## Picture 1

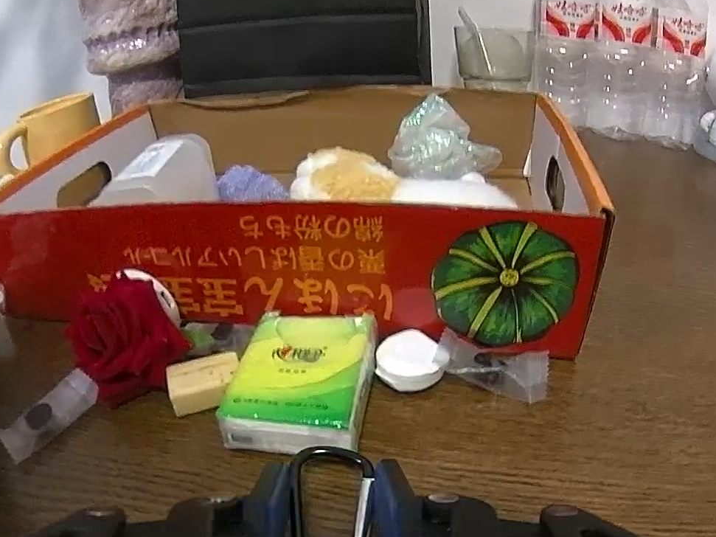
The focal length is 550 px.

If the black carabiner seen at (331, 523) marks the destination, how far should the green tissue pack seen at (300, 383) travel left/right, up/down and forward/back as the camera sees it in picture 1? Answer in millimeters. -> right: 12 / down: 44 / back: 29
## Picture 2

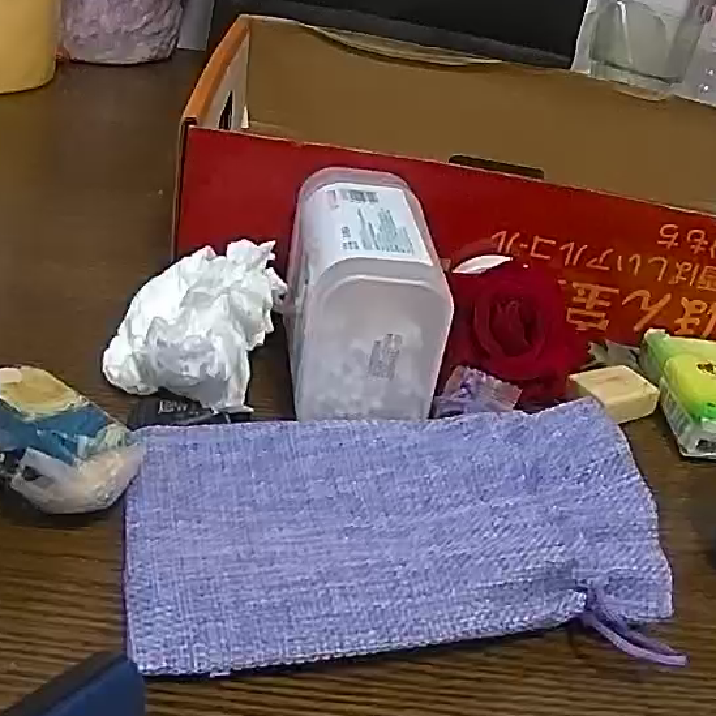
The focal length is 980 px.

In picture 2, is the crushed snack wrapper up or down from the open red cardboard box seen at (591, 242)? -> down
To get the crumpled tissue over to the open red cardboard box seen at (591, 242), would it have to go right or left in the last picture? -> right
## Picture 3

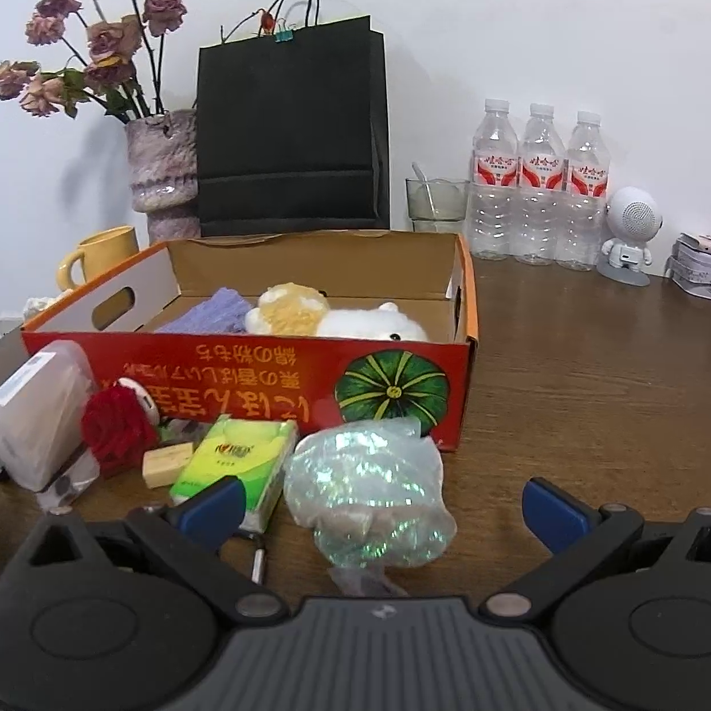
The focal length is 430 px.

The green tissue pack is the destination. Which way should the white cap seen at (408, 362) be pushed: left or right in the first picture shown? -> left
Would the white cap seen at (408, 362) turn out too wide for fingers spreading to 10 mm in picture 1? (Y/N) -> Y
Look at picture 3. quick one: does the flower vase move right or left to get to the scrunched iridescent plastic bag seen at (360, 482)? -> right
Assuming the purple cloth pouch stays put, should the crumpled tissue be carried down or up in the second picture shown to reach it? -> down
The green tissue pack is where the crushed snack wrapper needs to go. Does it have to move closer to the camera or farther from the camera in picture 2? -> farther
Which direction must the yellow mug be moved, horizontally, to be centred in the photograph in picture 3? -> right
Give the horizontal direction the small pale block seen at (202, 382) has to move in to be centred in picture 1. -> right
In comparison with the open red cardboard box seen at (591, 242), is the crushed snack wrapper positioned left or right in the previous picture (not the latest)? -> left
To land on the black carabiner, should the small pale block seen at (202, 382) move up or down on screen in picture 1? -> down
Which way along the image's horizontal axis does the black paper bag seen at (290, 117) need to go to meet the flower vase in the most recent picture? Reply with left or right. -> left
